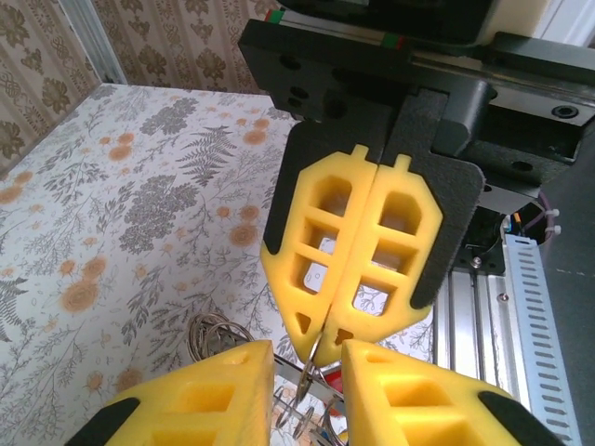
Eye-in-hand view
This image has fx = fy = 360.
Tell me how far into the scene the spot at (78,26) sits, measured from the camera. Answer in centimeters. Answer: roughly 74.8 centimeters
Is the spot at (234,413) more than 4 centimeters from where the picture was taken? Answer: yes
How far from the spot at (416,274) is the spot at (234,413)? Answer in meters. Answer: roughly 0.058 meters
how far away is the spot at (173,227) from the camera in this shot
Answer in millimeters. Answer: roughly 521 millimeters
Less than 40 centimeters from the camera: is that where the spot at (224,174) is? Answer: no
